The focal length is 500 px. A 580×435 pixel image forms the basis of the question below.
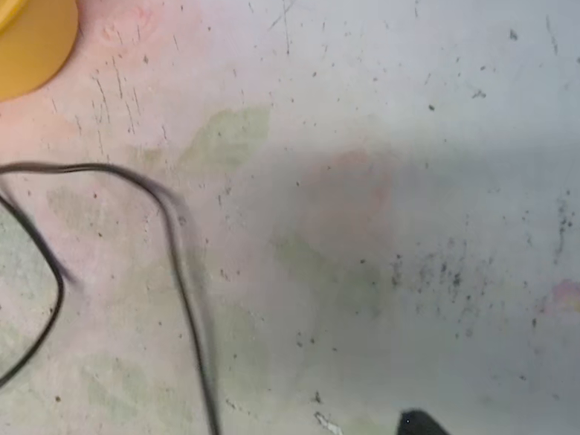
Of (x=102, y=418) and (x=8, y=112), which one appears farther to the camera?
(x=8, y=112)

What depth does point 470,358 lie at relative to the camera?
0.216 metres

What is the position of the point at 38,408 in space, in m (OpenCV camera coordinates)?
(-0.113, 0.080, 0.217)

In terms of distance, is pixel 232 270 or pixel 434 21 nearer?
pixel 232 270

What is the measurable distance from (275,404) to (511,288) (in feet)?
0.333

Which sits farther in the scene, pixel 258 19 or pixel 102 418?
pixel 258 19

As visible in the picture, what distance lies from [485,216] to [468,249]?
0.050ft

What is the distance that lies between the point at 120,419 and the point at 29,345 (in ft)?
0.179

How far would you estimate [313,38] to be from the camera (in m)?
0.252

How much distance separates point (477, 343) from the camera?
0.713ft

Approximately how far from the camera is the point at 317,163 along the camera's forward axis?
23.7 centimetres

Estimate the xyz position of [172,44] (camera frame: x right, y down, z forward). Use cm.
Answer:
(-6.3, -8.7, 25.6)

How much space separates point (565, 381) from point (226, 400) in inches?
4.91

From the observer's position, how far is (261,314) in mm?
223

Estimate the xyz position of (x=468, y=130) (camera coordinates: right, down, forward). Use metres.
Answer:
(0.075, -0.037, 0.237)

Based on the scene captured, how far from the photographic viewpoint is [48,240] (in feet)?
0.768

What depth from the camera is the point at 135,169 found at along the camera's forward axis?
24.1 cm

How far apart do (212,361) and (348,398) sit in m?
0.055

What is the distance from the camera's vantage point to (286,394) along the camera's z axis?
215 mm

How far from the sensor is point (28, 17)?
0.673 feet

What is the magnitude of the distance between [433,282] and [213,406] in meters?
0.101
